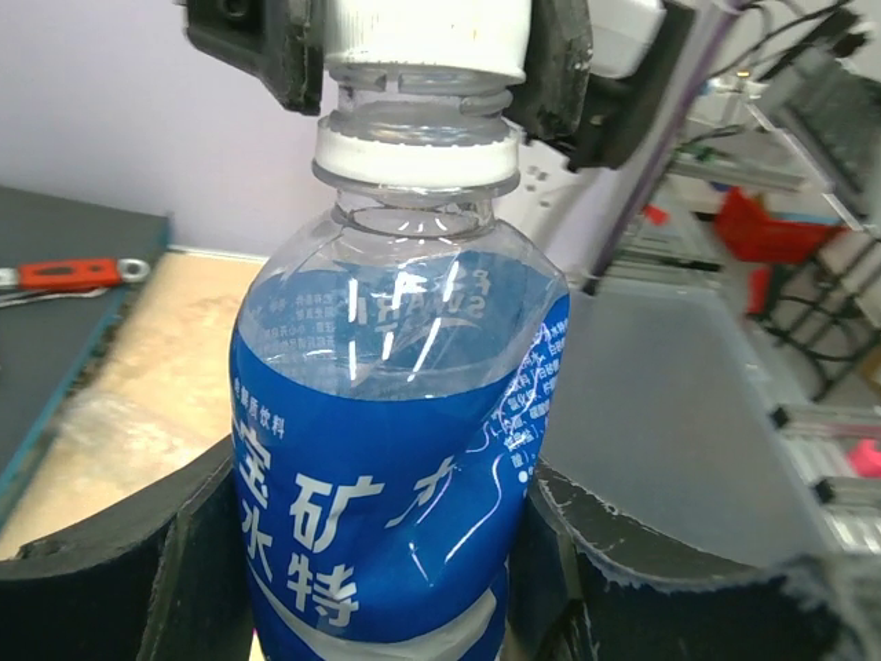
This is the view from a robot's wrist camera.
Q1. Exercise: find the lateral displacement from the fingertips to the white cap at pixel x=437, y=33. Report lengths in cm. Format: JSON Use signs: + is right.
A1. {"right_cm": 1}

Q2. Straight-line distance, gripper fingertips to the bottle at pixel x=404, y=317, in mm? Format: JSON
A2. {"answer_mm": 69}

